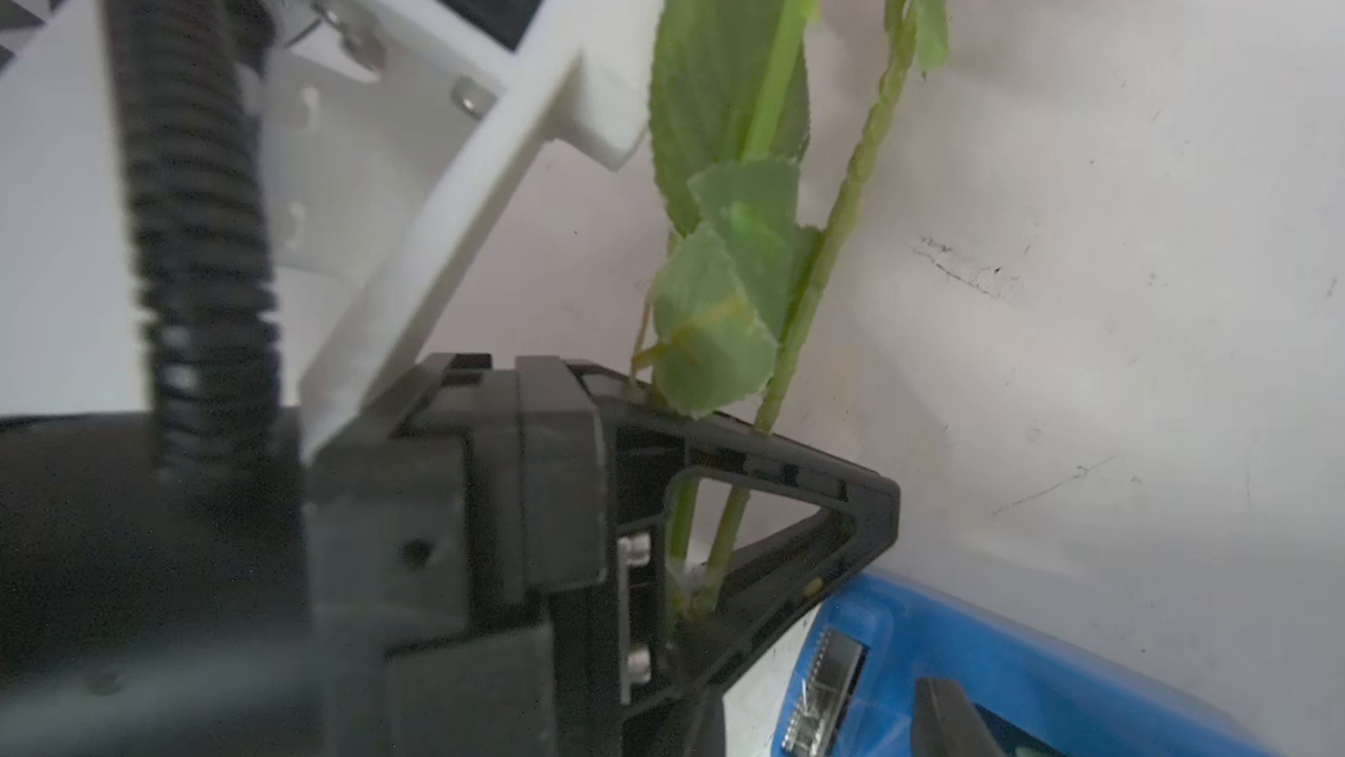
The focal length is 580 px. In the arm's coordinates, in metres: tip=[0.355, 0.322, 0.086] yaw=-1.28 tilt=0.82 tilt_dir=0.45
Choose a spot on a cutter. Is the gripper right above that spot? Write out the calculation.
Cutter: at (825, 692)
Spot straight below the gripper: (807, 676)
Gap right in the picture ~ 0.003 m
Gap up in the picture ~ -0.003 m
Picture right, in the arm's axes = (cos(yaw), sin(yaw)) = (cos(-1.28), sin(-1.28)) = (0.287, -0.958)
Picture up, in the arm's axes = (-sin(yaw), cos(yaw)) = (0.958, 0.287)
Move = gap right * picture right + gap up * picture up = 0.003 * (0.287, -0.958) + (-0.003) * (0.958, 0.287) = (-0.002, -0.004) m
New position = tip + move = (0.355, 0.322) + (-0.002, -0.004) = (0.353, 0.318) m
Length of the move = sqrt((-0.002)**2 + (-0.004)**2) = 0.004 m
Lined up (within 0.02 m)? 0.004 < 0.02, so yes
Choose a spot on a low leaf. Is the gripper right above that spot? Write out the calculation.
Low leaf: at (708, 332)
Spot straight below the gripper: (807, 676)
Gap right in the picture ~ -0.010 m
Gap up in the picture ~ 0.055 m
Picture right, in the arm's axes = (cos(yaw), sin(yaw)) = (cos(-1.28), sin(-1.28)) = (0.287, -0.958)
Picture up, in the arm's axes = (-sin(yaw), cos(yaw)) = (0.958, 0.287)
Move = gap right * picture right + gap up * picture up = -0.010 * (0.287, -0.958) + 0.055 * (0.958, 0.287) = (0.050, 0.025) m
New position = tip + move = (0.355, 0.322) + (0.050, 0.025) = (0.405, 0.347) m
Length of the move = sqrt(0.050**2 + 0.025**2) = 0.056 m
Lined up (within 0.02 m)? 0.056 >= 0.02, so no
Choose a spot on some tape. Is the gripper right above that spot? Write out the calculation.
Tape: at (1078, 710)
Spot straight below the gripper: (807, 676)
Gap right in the picture ~ 0.055 m
Gap up in the picture ~ -0.003 m
Picture right, in the arm's axes = (cos(yaw), sin(yaw)) = (cos(-1.28), sin(-1.28)) = (0.287, -0.958)
Picture up, in the arm's axes = (-sin(yaw), cos(yaw)) = (0.958, 0.287)
Move = gap right * picture right + gap up * picture up = 0.055 * (0.287, -0.958) + (-0.003) * (0.958, 0.287) = (0.013, -0.054) m
New position = tip + move = (0.355, 0.322) + (0.013, -0.054) = (0.368, 0.268) m
Length of the move = sqrt(0.013**2 + (-0.054)**2) = 0.056 m
Lined up (within 0.02 m)? 0.056 >= 0.02, so no
